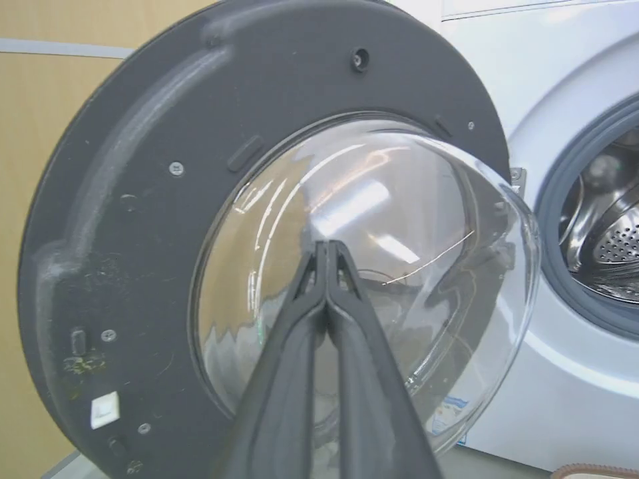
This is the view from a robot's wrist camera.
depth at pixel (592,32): 32.3 cm.
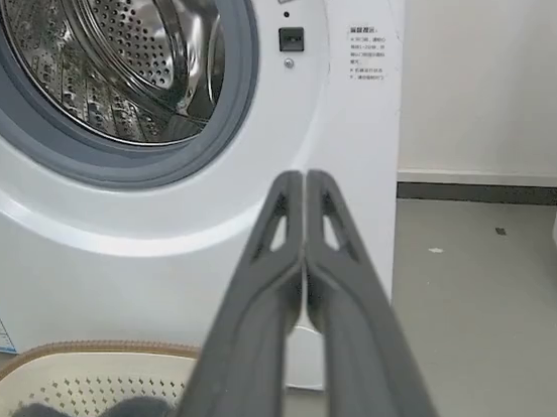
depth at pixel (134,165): 55.4 cm.
